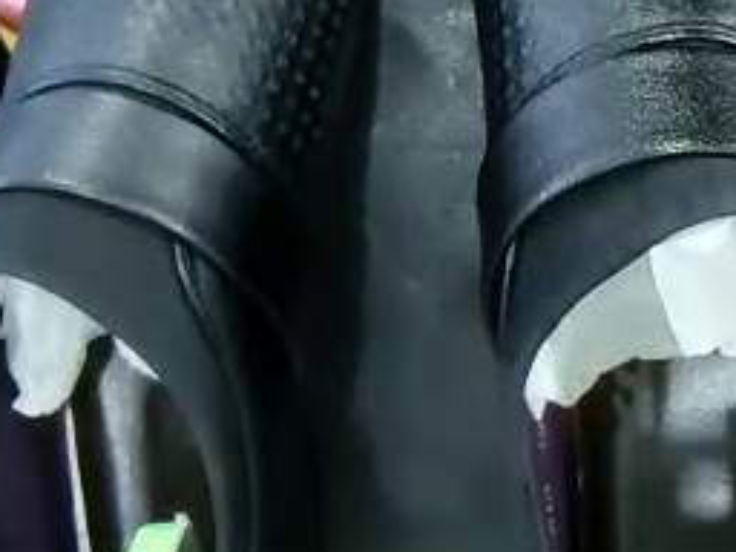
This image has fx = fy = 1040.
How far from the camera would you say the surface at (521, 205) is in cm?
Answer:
16.7
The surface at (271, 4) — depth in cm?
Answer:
20.5
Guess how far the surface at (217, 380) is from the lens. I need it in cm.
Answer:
18.3
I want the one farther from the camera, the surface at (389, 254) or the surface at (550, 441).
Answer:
surface at (389, 254)
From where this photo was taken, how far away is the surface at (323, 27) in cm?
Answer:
21.6
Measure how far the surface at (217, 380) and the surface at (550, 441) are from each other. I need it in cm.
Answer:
5.9
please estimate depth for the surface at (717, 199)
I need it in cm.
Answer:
14.7
